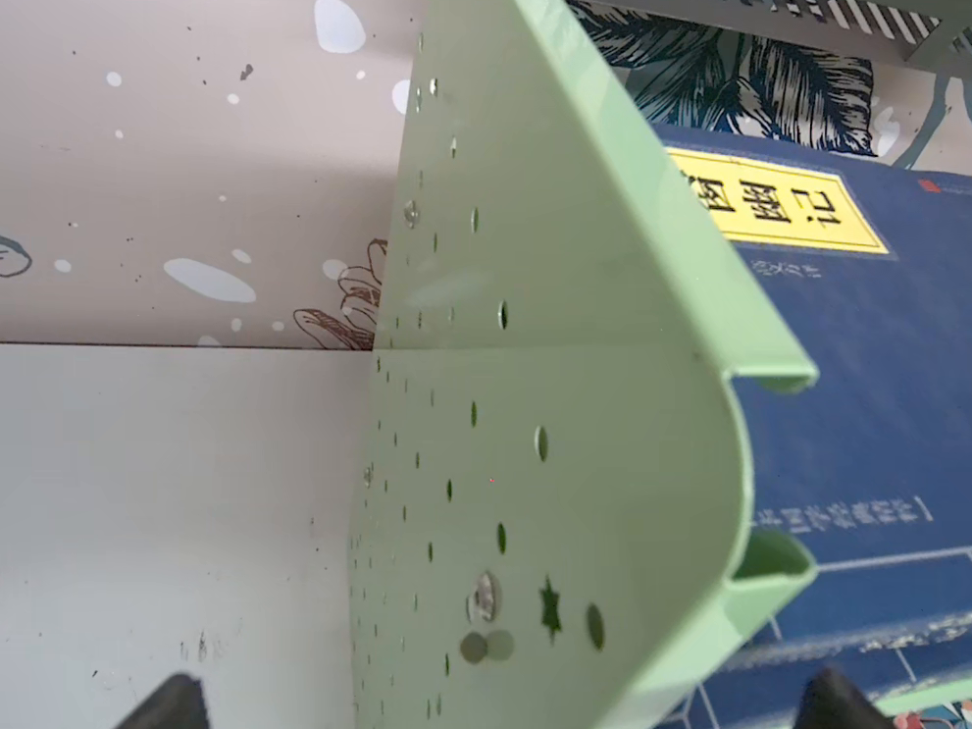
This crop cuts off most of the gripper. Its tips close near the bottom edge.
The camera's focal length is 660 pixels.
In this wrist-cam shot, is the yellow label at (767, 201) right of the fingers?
yes
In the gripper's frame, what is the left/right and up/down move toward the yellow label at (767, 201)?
right: 3.0 in, up: 1.4 in
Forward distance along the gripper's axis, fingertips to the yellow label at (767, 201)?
approx. 4.4 in
